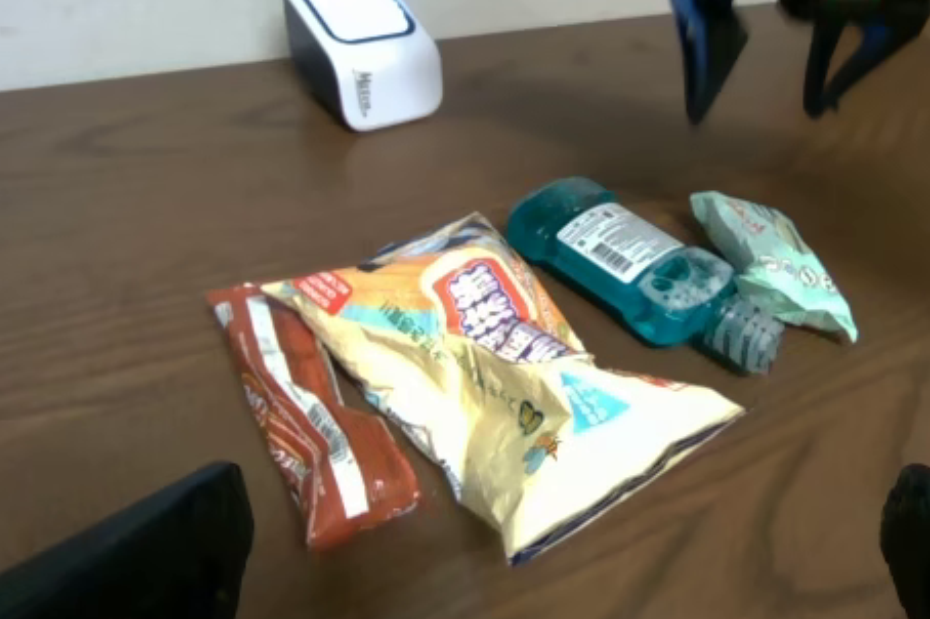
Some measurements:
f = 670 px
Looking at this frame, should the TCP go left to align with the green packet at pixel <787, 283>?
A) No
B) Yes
A
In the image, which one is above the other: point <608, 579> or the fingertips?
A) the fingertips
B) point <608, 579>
A
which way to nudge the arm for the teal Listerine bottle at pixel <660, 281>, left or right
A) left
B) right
B
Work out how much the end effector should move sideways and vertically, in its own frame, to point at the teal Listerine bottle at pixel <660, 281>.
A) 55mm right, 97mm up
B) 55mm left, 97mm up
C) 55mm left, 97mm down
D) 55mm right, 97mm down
D
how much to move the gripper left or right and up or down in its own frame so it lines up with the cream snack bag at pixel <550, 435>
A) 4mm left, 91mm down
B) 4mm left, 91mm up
A
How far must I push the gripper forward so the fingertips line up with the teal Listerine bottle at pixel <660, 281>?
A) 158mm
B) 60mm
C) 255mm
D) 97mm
C
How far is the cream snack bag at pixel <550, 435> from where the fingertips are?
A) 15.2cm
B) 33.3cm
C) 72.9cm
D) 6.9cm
A
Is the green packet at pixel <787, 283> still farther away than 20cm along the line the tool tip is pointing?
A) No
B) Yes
B
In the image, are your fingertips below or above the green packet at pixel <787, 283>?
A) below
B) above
A
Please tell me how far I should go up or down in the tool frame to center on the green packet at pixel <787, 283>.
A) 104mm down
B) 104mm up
A
